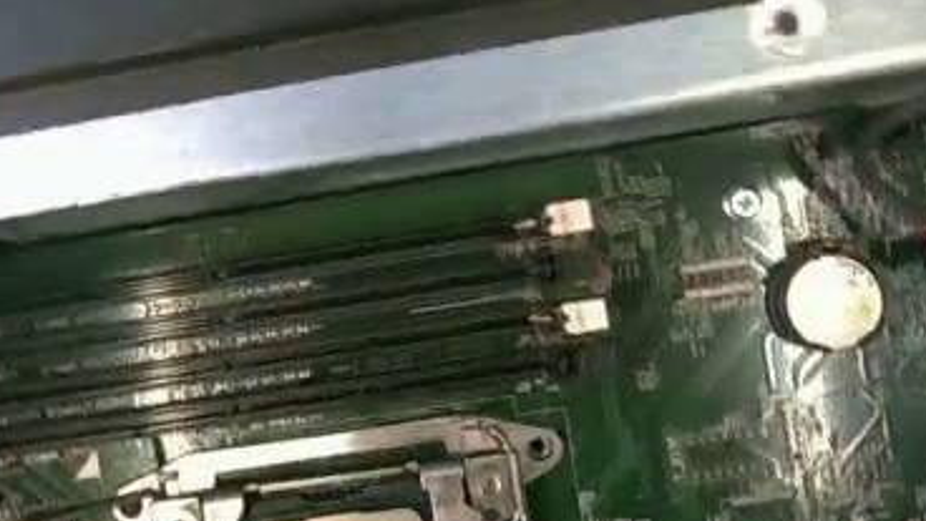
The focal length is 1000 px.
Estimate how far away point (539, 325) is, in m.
0.220
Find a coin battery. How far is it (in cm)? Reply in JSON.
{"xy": [824, 295], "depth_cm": 21.4}
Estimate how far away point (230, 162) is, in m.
0.079
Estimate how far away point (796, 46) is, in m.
0.075
